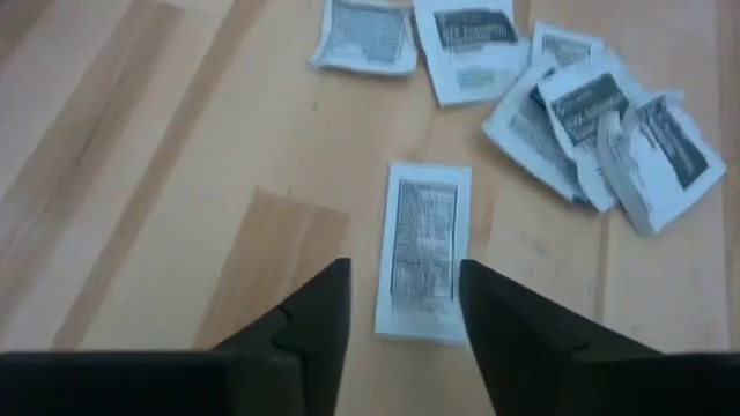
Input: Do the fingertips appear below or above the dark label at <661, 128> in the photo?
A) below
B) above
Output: A
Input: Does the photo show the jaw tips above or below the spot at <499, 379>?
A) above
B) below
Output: A
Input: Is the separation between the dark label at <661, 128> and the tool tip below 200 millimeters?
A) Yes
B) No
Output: A
